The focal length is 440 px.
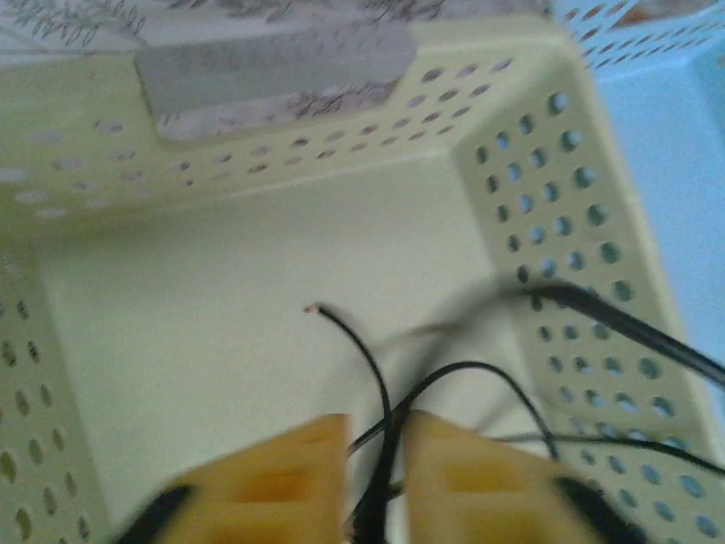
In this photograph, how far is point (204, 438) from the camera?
0.17 m

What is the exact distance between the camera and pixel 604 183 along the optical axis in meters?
0.16

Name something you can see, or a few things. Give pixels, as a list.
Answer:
- black cable (378, 375)

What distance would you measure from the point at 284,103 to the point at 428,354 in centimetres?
12.7

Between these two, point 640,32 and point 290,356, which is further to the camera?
point 640,32

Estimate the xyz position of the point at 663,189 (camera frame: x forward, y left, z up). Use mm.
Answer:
(276, -188, 52)

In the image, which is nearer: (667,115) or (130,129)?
(130,129)

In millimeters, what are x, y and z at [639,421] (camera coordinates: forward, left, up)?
(172, -107, -58)

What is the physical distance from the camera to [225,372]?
17.8 cm

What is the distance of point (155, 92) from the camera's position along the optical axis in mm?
113

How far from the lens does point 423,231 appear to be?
216 mm

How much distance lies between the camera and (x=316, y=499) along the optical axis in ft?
0.20

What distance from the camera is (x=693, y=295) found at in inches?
10.63

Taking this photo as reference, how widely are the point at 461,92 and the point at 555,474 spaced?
0.481ft

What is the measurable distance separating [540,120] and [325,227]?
3.94 inches

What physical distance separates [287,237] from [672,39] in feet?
0.82

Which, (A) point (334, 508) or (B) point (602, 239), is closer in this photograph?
(A) point (334, 508)

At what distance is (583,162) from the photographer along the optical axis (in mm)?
164
